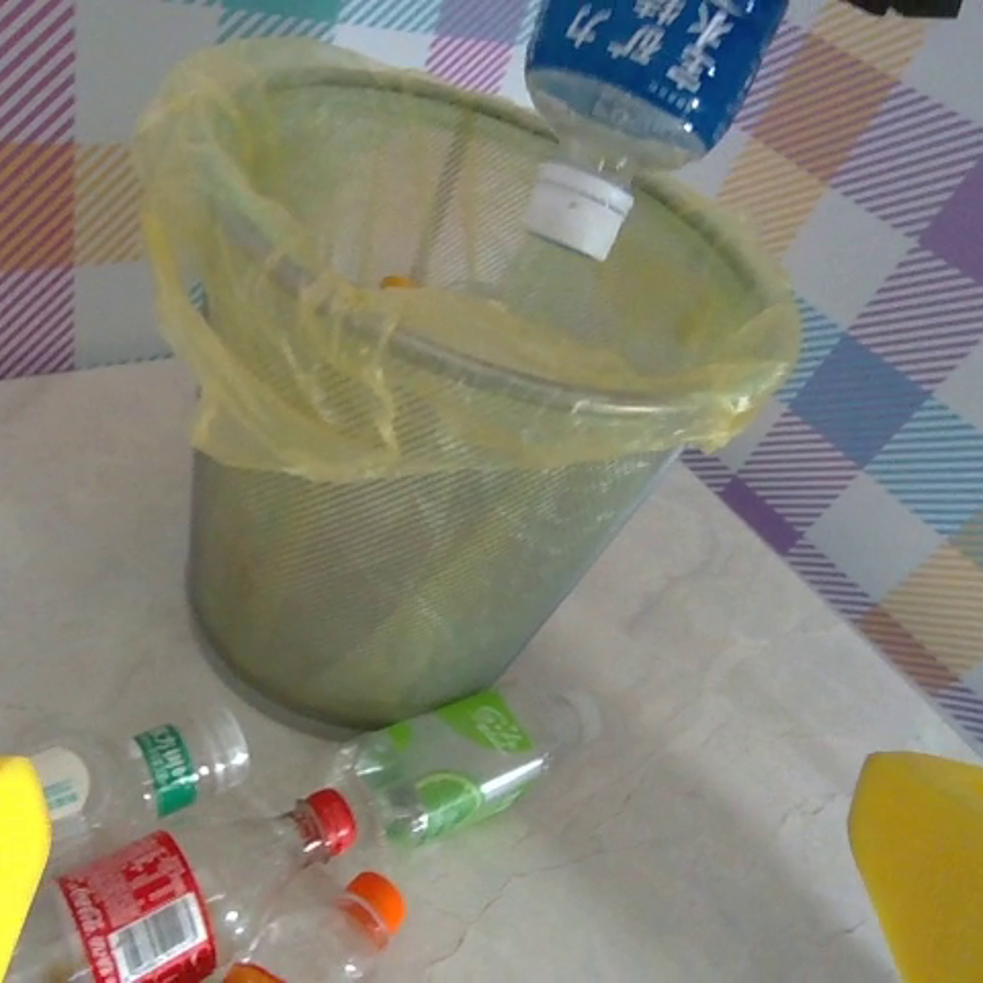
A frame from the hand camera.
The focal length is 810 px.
> With pixel x growing to the right, is the x of the green-labelled bottle at pixel (453, 760) minus the x of the red-labelled bottle at pixel (136, 910) negative or positive? Answer in JSON.
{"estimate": "positive"}
> In 'from the camera, the green-labelled bottle at pixel (453, 760) is on the ___ of the red-labelled bottle at pixel (136, 910)', which option is incorrect, right or left? Answer in JSON.
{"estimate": "left"}
> Laying a cloth over one half of the frame, left or right, which half leaves the part of the translucent yellow bag at pixel (312, 392) covered? Answer in JSON.
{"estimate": "left"}
